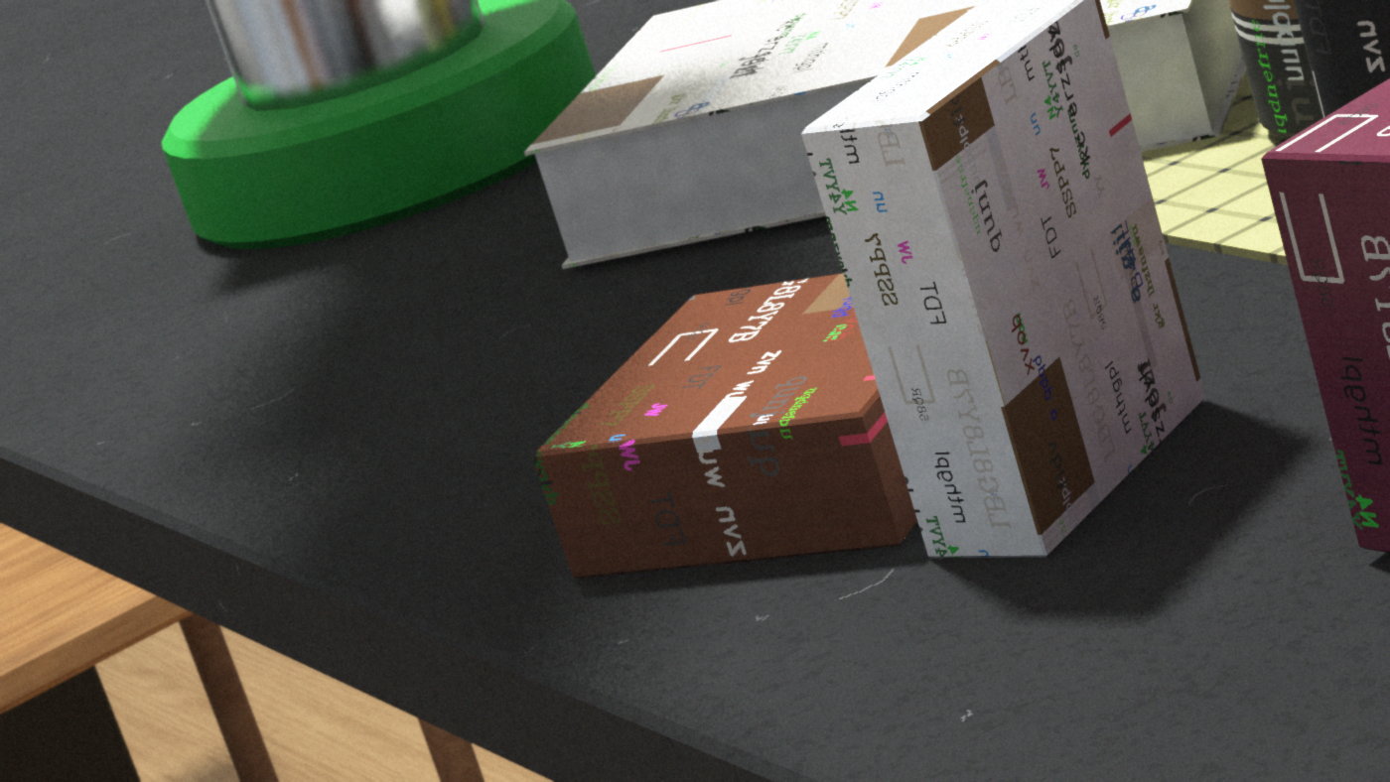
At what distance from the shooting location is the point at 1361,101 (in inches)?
21.17

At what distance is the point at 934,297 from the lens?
1.903ft

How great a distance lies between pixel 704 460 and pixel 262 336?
0.941 ft

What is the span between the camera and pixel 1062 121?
0.602 m

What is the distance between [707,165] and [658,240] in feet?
0.084

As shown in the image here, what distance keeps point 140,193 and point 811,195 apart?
0.346 meters

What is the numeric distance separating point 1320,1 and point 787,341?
13.2 centimetres

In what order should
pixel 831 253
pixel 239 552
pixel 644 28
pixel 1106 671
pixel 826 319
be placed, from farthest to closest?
pixel 644 28 > pixel 831 253 > pixel 239 552 > pixel 826 319 > pixel 1106 671

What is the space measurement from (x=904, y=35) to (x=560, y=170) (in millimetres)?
95

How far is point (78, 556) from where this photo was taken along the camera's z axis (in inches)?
33.01

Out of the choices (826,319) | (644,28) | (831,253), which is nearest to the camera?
(826,319)

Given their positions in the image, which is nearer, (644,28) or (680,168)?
(680,168)

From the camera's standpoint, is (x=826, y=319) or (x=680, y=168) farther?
(x=680, y=168)

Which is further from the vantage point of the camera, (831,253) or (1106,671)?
(831,253)

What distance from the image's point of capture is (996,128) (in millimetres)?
584

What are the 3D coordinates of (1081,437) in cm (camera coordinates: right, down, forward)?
(7.1, 0.9, 60.3)

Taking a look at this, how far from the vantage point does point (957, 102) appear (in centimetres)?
57.4

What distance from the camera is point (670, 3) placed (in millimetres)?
1126

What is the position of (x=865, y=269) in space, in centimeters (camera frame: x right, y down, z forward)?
(3.0, -2.2, 58.6)

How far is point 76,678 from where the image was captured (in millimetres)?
2467

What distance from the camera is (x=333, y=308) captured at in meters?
0.892

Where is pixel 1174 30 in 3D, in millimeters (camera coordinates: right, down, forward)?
(115, -86, 784)

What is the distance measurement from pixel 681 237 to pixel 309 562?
6.82 inches
